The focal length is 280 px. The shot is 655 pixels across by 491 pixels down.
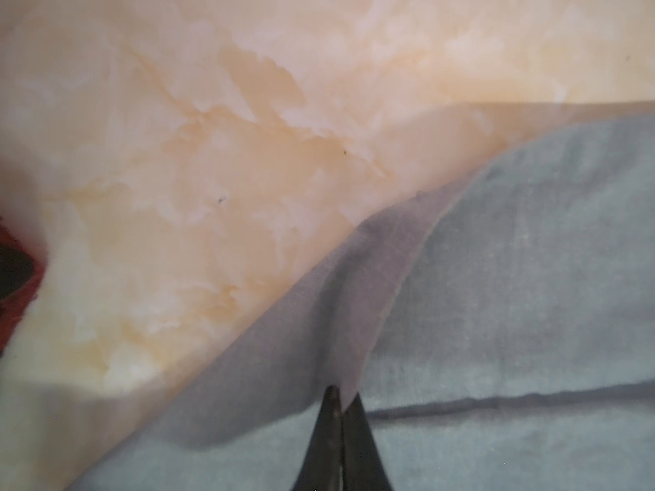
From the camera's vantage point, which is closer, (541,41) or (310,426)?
(541,41)

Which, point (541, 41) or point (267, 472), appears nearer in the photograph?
point (541, 41)

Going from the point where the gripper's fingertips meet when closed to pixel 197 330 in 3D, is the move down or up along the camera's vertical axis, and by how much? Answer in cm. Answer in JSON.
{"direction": "up", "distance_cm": 2.1}

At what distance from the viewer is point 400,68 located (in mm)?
86

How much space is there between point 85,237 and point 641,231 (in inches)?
7.37

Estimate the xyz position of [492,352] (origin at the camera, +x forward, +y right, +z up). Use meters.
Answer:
(0.093, 0.058, -0.035)

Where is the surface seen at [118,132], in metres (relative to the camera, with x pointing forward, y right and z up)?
(0.095, -0.070, 0.035)

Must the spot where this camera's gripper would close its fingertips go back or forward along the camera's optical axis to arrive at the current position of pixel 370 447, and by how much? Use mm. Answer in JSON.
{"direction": "back", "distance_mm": 28}

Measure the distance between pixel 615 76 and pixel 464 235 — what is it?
64mm

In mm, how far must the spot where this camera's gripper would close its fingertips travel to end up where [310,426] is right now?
20

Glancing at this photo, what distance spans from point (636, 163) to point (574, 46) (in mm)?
39

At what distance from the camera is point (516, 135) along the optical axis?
0.280ft

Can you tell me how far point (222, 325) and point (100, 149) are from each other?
0.070 meters

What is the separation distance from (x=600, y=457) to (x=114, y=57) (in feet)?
0.689

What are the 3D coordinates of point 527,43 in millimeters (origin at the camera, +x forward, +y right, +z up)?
(82, 62, 58)

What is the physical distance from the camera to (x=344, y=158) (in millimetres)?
91

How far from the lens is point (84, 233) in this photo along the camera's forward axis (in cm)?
10.2

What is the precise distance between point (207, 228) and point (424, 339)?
8.5 centimetres

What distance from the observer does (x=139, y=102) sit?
93 mm

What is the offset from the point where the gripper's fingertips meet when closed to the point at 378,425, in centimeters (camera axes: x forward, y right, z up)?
(0.8, 1.6, -1.2)

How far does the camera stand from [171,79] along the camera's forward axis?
0.092 m

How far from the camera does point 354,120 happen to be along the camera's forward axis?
0.089 m

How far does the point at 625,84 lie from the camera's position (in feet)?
0.265

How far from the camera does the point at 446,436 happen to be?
10.0cm
